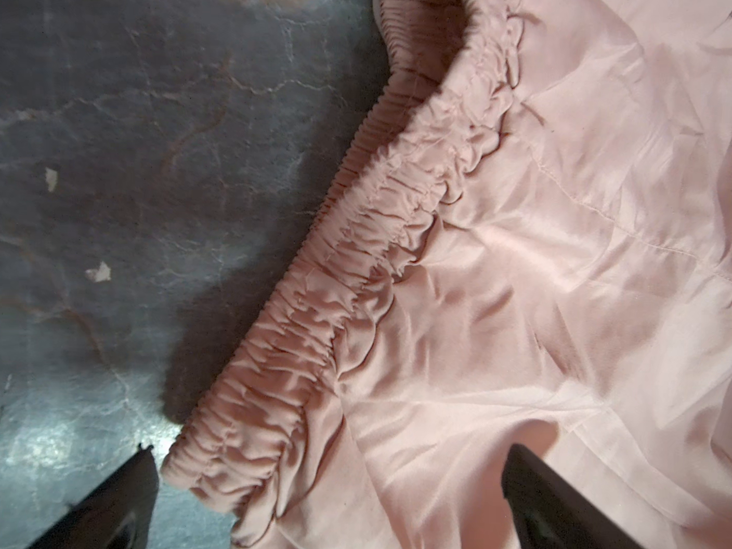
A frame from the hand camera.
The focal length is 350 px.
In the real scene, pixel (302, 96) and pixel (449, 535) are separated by 0.194 meters, point to point.
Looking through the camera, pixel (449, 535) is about 0.174 meters away.
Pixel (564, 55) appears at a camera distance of 0.158 meters.
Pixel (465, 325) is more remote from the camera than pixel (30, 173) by 0.065 meters.
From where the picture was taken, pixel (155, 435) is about 0.122 meters away.
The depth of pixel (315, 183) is 0.140 meters.
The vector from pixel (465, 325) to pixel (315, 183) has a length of 0.086 meters.
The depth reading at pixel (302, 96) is 0.132 meters.
